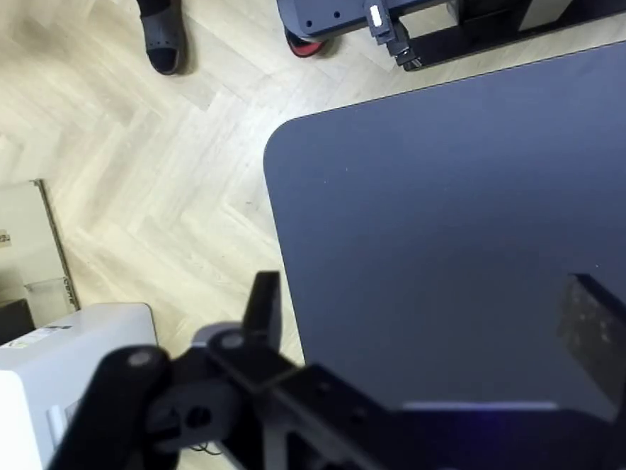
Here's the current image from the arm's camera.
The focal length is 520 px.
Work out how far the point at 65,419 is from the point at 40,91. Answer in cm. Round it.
approx. 95 centimetres
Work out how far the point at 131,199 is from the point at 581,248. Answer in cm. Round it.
approx. 129 centimetres
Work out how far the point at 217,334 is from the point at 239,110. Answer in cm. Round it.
approx. 134 centimetres
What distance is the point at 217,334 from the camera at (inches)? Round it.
approx. 5 inches
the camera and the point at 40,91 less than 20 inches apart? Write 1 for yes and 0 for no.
0
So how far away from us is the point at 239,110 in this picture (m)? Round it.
approx. 1.40 metres
